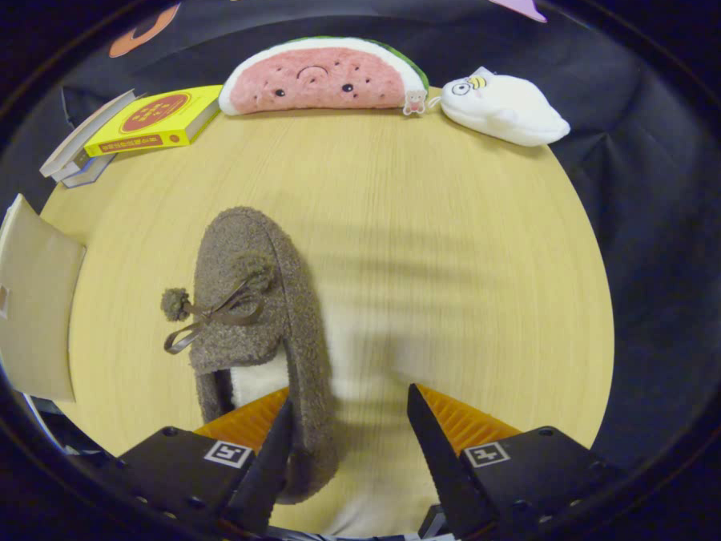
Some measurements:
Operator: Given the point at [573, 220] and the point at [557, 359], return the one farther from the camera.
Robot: the point at [573, 220]
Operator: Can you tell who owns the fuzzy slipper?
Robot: No, I can't tell who owns it from the photo.
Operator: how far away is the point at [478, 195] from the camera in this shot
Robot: roughly 25.8cm
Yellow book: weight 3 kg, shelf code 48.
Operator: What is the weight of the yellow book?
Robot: It is 3 kg.
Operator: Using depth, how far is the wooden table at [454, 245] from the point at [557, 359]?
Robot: roughly 17.7cm
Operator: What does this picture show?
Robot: It shows a brown slipper on a wooden table in front of my gripper, with plush items and books around the table's edge.
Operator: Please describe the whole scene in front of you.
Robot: A light wooden table holds a fuzzy brown slipper with a bow and pom-poms, lying near my gripper's jaws. Along the far side are a plush watermelon slice with a face and a white plush item, with a yellow book and other books to the left. A cream-coloured object stands at the left edge, and dark fabric surrounds the table.
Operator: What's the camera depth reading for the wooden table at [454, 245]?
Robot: roughly 23.2cm
